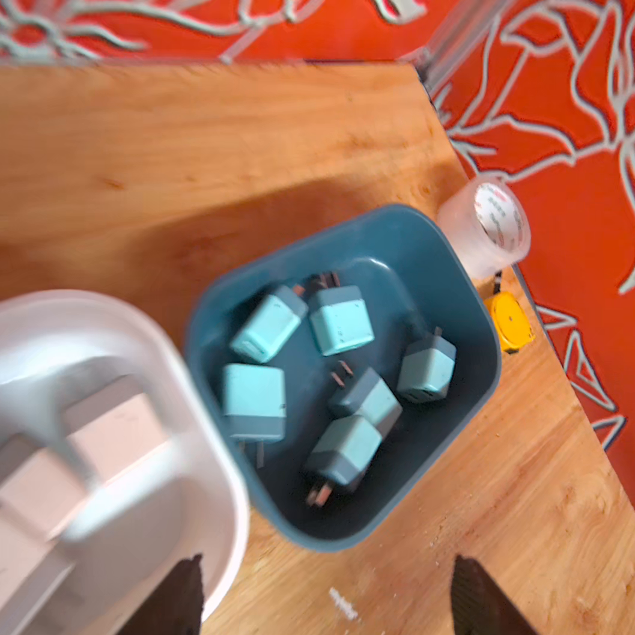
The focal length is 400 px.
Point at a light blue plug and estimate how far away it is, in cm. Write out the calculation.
Position in the image: (277, 316)
Edges: (245, 358), (295, 293)
Size in pixels = sqrt((295 - 245)^2 + (358 - 293)^2) = 82 px
Real size ≈ 5.4 cm
Distance = focal length * real size / size in pixels = 400 * 5.4 / 82 = 26.3 cm
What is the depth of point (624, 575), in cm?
44.7
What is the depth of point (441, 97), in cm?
57.7
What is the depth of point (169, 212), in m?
0.299
